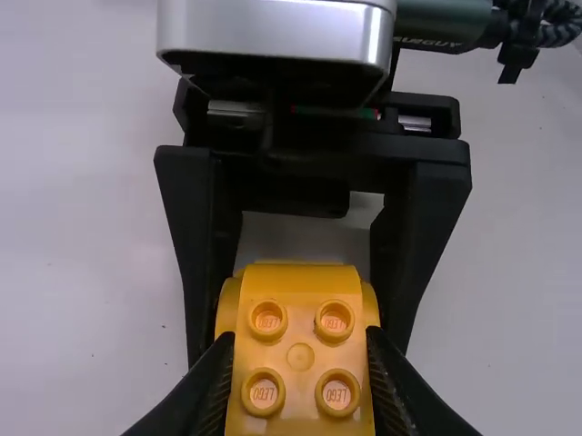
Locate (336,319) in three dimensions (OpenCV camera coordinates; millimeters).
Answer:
(9, 24, 88)

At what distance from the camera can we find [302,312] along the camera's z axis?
8.8cm

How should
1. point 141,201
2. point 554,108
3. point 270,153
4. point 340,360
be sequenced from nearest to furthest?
1. point 340,360
2. point 270,153
3. point 141,201
4. point 554,108

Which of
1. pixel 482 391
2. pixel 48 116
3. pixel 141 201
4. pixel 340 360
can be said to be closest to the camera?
pixel 340 360

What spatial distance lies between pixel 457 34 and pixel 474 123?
0.629 ft

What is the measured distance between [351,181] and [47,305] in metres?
0.14

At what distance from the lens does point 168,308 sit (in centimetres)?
15.0

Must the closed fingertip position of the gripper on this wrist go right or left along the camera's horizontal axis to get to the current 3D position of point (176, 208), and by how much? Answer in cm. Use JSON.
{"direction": "left", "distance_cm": 3.9}

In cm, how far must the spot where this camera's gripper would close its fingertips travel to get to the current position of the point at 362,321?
1.9

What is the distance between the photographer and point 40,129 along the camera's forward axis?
21.6 centimetres

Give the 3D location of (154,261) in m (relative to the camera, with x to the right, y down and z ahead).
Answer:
(-0.067, 0.018, 0.163)

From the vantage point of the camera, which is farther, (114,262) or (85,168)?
(85,168)

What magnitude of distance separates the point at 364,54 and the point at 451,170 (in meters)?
0.06

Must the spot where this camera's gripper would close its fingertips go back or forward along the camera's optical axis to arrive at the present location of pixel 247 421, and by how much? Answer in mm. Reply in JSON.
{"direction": "back", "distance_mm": 17}

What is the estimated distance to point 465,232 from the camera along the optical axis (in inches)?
7.26

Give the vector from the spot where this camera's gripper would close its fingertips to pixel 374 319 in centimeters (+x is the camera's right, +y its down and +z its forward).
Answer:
(2.0, -0.8, 0.1)

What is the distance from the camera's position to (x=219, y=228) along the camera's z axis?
0.408 feet

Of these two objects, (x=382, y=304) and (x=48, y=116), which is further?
(x=48, y=116)

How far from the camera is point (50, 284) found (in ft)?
0.50

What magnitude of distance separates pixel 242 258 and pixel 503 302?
0.398 feet

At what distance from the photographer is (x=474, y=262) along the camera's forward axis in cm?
17.3

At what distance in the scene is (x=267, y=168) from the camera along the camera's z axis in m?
0.12

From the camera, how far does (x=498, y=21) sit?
7.6 cm

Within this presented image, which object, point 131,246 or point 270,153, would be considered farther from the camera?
point 131,246

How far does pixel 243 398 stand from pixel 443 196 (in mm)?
80

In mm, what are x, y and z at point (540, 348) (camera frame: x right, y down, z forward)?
(102, 53, 148)

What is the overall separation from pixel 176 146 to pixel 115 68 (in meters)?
0.20
